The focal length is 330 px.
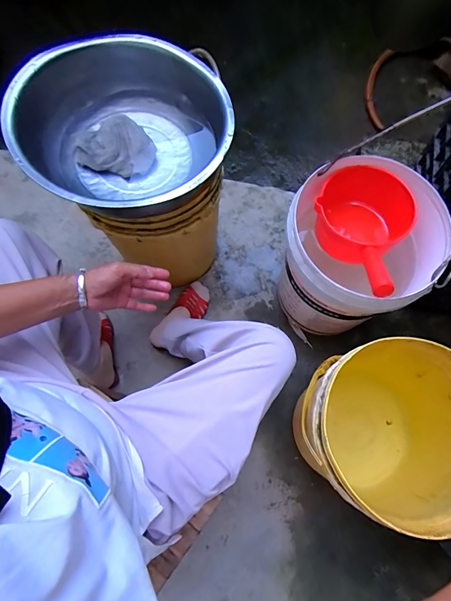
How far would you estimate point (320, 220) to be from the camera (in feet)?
2.208

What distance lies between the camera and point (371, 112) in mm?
1394

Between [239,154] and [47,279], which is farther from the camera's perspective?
[239,154]

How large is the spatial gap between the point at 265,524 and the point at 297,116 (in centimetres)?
150.7

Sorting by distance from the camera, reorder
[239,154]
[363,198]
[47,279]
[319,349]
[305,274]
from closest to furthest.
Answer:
[47,279]
[305,274]
[363,198]
[319,349]
[239,154]

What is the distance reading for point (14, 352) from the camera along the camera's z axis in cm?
48.4

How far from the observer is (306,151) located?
143.1 centimetres

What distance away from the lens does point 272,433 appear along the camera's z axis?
803 mm

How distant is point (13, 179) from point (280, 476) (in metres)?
1.189

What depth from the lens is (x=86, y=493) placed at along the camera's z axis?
0.752 feet

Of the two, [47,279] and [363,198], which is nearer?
[47,279]

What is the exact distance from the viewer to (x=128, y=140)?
662 millimetres

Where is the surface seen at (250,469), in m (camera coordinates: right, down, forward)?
(0.064, 0.424, 0.780)

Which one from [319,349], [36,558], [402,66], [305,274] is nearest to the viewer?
[36,558]

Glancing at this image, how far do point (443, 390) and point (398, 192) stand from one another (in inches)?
16.09

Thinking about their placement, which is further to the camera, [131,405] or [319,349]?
[319,349]

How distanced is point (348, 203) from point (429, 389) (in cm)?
42.9

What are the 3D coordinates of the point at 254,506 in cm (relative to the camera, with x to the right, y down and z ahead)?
(7.3, 50.8, 76.0)

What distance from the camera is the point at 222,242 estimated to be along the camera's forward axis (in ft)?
3.354

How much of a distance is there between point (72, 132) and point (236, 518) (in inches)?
36.01

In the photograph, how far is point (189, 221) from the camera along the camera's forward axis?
0.657 meters

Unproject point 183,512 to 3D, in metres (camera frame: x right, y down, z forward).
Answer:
(-0.052, 0.268, 0.397)

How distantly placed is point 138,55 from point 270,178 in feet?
2.533
